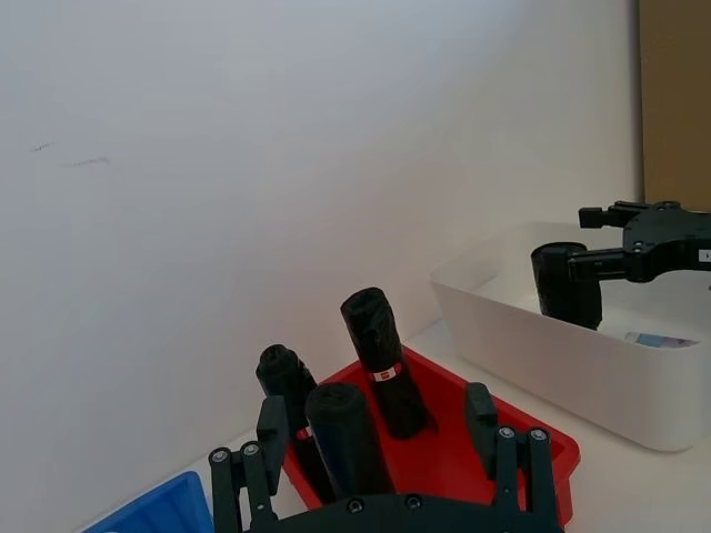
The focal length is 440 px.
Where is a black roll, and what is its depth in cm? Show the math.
Position in the image: (342, 436)
Endpoints: (318, 449), (375, 432)
Span in pixels = √((375 - 318)² + (449 - 432)²) = 59 px
Real span ≈ 3.9 cm
Depth = focal length · real span / span in pixels = 440 · 3.9 / 59 = 29.1 cm
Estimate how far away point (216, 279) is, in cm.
48.6
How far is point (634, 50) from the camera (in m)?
0.780
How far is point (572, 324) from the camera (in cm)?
36.0
